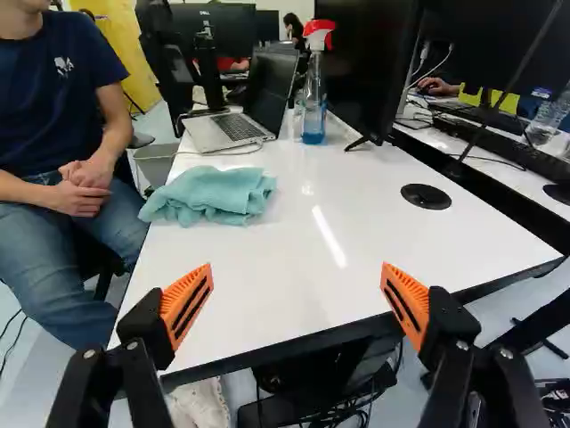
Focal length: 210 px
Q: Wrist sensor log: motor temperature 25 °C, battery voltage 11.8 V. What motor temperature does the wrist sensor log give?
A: The motor temperature is 25 °C.
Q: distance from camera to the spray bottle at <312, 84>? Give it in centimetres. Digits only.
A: 53.0
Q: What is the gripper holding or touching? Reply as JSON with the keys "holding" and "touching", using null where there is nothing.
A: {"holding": null, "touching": null}
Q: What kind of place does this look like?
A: It looks like an office or lab workspace.
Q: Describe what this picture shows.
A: Two orange-padded gripper fingers reach toward a white table with a crumpled light blue cloth, an open laptop, a spray bottle and monitors on it, while a person in a dark blue T-shirt and jeans sits to the left.
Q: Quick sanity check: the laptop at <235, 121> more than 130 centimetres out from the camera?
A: nope
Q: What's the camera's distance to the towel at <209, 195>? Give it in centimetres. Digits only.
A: 33.3
